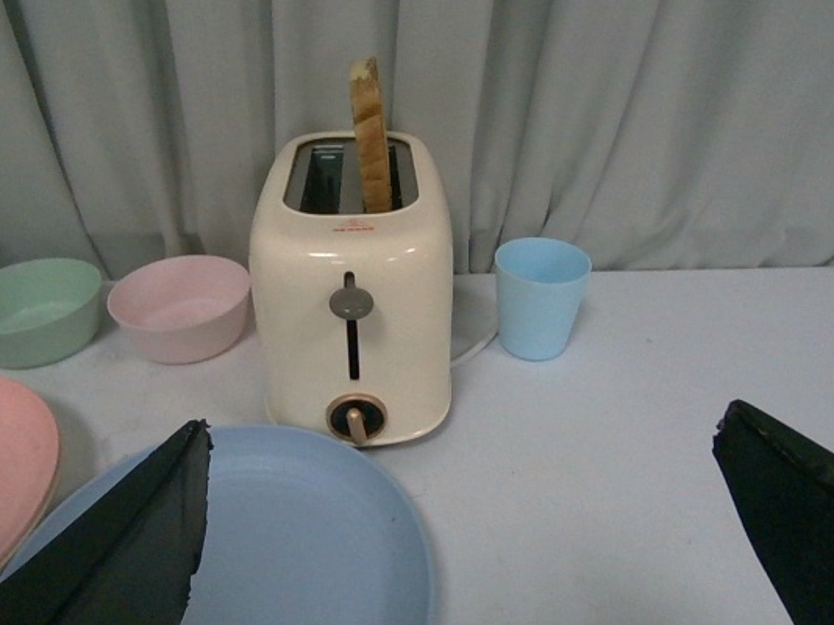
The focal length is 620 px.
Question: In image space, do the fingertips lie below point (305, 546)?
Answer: No.

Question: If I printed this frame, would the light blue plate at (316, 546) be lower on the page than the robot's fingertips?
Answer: Yes.

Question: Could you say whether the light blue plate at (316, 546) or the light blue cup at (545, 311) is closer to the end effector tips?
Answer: The light blue plate.

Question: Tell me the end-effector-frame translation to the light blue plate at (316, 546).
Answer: Left by 0.051 m, down by 0.251 m, forward by 0.166 m.

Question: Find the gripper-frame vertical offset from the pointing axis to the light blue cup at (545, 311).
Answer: Down by 0.193 m.

